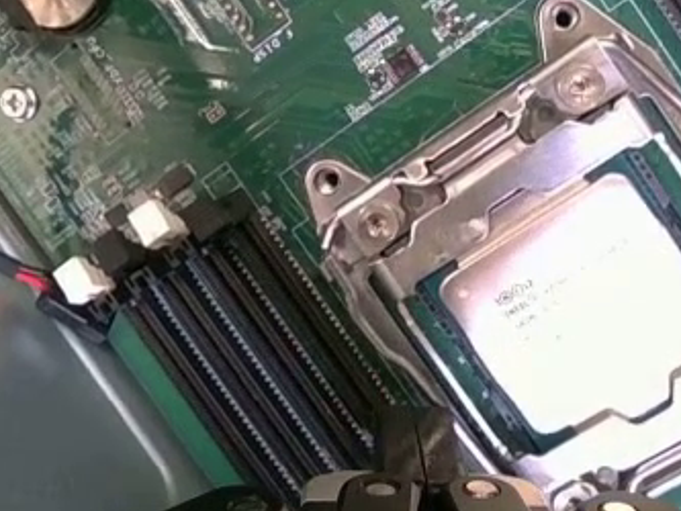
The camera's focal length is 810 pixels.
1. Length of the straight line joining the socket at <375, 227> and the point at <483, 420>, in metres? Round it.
Approx. 0.05 metres.
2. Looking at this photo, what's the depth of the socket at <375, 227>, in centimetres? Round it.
Approx. 16 centimetres.
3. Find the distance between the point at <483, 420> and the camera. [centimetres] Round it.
Approx. 17 centimetres.
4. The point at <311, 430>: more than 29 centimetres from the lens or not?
No.
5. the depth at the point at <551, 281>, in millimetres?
Approx. 153 millimetres.
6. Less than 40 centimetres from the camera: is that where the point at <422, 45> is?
Yes.
